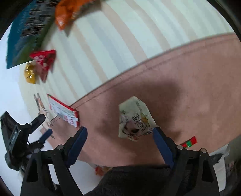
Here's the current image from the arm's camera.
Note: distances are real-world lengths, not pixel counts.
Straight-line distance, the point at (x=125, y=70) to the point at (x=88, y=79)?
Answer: ~6.3 centimeters
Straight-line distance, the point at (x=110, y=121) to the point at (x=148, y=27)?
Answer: ~15.8 centimeters
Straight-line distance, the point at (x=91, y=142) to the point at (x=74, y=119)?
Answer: ~7.7 centimeters
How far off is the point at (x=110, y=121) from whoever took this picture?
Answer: Roughly 16.5 centimeters from the viewpoint.
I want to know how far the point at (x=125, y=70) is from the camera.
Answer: Its depth is about 11.6 centimeters.
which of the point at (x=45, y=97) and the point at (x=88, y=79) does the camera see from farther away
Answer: It would be the point at (x=45, y=97).
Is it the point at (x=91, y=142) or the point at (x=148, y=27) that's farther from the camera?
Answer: I think the point at (x=91, y=142).
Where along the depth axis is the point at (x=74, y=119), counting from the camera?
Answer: It's 19.8 centimeters away.
